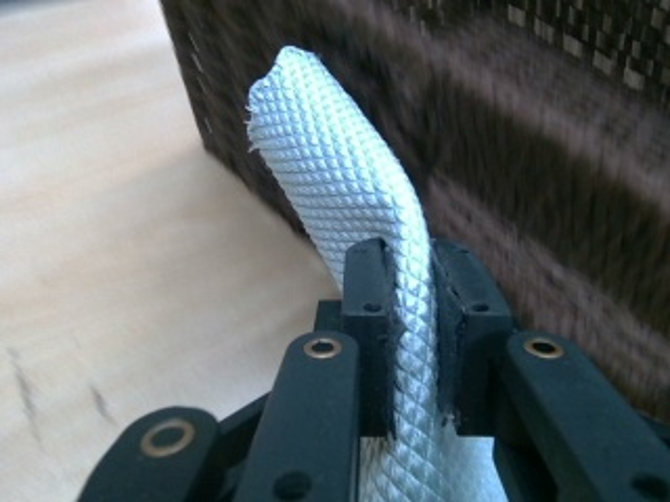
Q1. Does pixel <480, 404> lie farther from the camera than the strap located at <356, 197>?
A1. no

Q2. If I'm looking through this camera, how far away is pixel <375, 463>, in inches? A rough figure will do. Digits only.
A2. 3

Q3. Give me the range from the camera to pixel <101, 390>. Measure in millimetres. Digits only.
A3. 173

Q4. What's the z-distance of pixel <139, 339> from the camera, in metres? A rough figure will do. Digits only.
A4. 0.19

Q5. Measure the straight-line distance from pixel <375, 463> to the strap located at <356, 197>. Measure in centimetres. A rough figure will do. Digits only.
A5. 6

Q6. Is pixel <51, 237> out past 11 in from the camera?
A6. no

